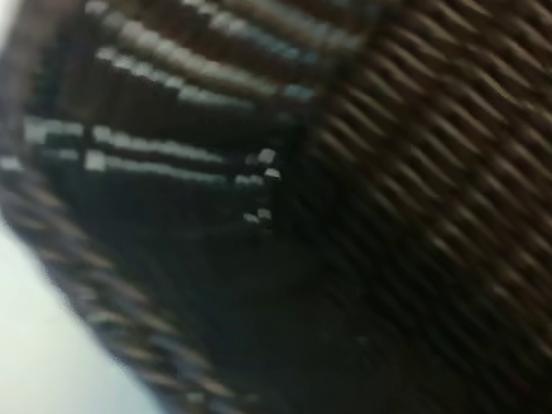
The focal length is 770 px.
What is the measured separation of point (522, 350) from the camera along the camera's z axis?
0.747ft

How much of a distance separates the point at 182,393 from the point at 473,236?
0.115 meters

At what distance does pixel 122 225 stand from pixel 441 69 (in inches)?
4.64

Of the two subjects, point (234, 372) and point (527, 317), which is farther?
point (527, 317)

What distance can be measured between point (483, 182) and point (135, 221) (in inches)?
4.29

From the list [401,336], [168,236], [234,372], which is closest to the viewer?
[234,372]

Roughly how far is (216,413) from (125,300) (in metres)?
0.032

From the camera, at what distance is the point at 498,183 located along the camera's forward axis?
0.237 meters

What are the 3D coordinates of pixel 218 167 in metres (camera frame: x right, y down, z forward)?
(-0.018, -0.013, 0.247)

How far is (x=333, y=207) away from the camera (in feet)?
0.843

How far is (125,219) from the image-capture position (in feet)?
0.642

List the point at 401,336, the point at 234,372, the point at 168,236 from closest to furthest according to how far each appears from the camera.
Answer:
the point at 234,372, the point at 168,236, the point at 401,336

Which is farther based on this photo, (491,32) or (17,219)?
(491,32)

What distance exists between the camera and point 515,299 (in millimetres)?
231

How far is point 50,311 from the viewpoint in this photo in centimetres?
31.5

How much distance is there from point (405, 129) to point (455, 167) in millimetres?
21

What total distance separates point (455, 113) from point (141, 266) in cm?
11.7

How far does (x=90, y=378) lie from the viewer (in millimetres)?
304

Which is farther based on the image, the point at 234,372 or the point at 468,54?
the point at 468,54

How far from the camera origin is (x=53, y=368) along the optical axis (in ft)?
1.022

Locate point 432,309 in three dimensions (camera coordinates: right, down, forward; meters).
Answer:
(0.049, 0.032, 0.240)

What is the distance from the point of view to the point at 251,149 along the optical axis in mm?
257

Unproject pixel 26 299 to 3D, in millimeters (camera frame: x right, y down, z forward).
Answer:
(-102, 38, 320)
